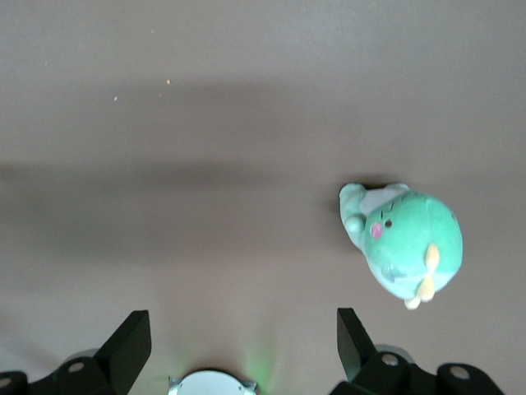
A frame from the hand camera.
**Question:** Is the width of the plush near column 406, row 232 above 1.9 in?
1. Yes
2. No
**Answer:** 1.

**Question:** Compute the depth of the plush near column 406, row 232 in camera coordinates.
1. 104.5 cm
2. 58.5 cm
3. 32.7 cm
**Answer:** 3.

